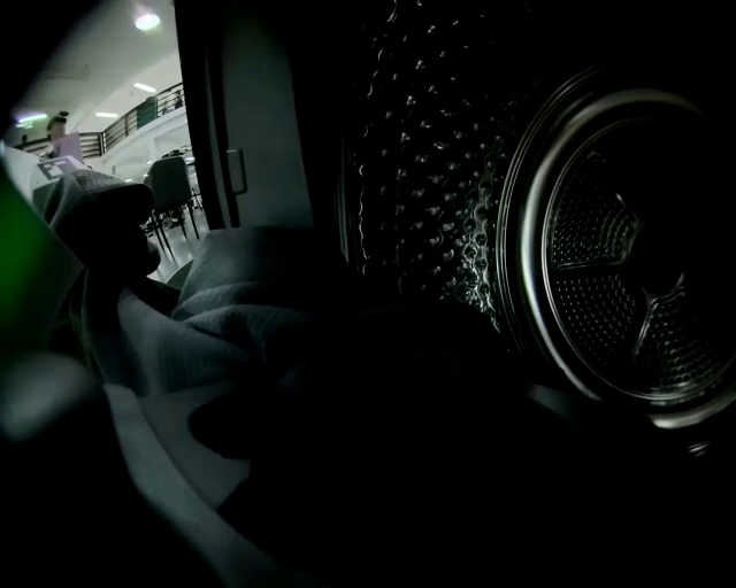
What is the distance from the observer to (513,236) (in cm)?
27.6

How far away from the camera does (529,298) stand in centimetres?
26.8

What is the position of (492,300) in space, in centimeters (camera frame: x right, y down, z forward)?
(26.0, 2.1, 31.5)

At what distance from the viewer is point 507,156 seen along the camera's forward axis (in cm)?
21.8

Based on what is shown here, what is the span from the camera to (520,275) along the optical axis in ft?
0.91

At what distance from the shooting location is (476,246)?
0.959 ft

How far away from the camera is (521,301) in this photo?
28.0 centimetres

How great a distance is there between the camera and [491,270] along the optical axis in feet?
1.02

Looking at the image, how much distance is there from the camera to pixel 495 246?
11.94 inches

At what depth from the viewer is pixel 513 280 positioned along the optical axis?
0.29 meters

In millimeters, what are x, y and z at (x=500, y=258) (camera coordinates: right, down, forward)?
(273, -65, 301)
